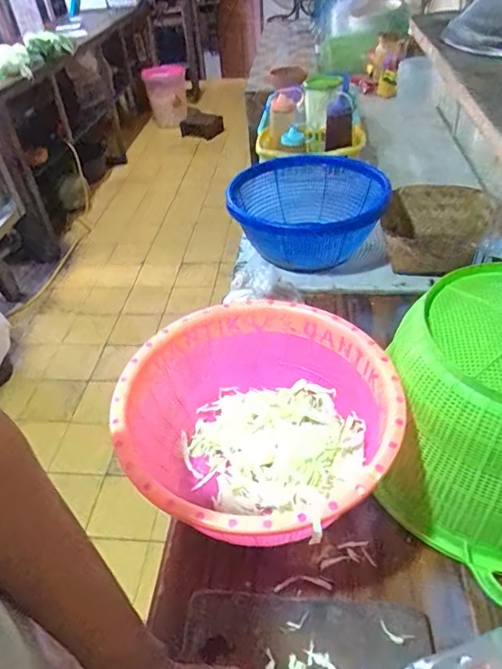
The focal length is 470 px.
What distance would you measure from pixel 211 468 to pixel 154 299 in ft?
5.054

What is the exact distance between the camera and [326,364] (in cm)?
63.6

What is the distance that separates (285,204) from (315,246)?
179 millimetres

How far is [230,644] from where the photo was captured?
0.466 m

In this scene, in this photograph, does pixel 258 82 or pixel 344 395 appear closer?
pixel 344 395

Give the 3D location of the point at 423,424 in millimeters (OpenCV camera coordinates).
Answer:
(183, 96, 500)

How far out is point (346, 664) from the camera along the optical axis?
0.447 m

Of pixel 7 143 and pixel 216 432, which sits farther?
pixel 7 143

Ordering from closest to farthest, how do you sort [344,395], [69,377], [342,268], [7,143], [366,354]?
[366,354] < [344,395] < [342,268] < [69,377] < [7,143]

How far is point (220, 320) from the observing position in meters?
0.633

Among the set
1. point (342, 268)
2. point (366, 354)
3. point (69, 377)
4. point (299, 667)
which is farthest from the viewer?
point (69, 377)

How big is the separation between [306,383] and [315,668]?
330mm

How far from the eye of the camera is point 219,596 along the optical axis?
0.507 meters

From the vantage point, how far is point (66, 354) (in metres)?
1.815

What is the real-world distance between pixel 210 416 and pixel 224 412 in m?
0.021

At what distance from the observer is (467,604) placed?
1.610 ft

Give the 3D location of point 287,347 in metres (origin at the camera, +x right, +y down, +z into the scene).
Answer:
(0.052, 0.018, 0.656)

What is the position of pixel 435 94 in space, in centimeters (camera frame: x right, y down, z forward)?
(48.0, -62.5, 122.3)

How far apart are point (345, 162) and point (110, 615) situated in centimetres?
86.4

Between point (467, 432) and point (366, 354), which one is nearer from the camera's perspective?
point (467, 432)

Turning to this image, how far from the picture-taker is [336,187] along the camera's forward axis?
3.200 ft

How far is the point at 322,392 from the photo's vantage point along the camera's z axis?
2.123ft

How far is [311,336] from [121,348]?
4.423 feet
